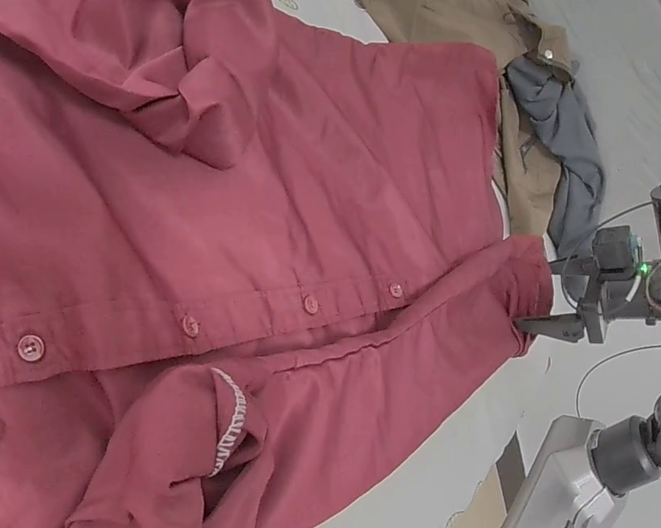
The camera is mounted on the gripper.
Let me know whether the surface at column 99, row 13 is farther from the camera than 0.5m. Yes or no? No
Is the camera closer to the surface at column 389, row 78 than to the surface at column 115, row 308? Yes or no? No
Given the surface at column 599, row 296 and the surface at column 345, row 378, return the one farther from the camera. The surface at column 599, row 296
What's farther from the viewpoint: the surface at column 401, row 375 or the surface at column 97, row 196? The surface at column 401, row 375
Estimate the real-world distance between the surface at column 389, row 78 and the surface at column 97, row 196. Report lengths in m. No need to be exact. 0.32m
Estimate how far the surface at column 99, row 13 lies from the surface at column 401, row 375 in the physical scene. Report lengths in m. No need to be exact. 0.30m
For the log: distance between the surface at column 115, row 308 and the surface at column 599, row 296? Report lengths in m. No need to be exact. 0.41m
